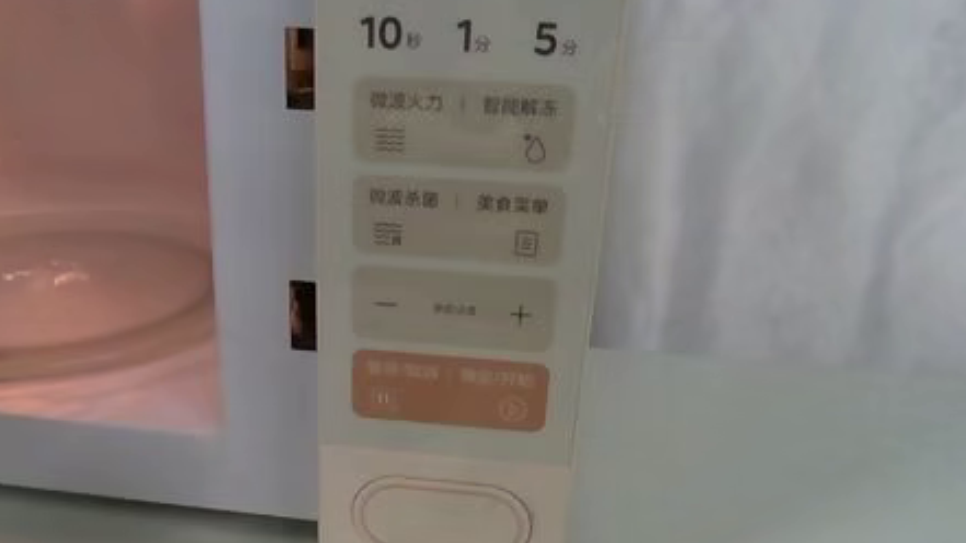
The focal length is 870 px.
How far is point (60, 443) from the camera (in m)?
0.319
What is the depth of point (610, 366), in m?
0.484
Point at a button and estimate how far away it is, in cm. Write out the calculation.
Position in the image: (437, 517)
Endpoints: (353, 510), (531, 526)
Size in pixels = sqrt((531 - 353)**2 + (526 - 510)**2) = 179 px
Physical size ~ 5.8 cm
Distance from the camera = focal length * physical size / size in pixels = 870 * 5.8 / 179 = 28.2 cm
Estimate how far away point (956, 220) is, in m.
0.534
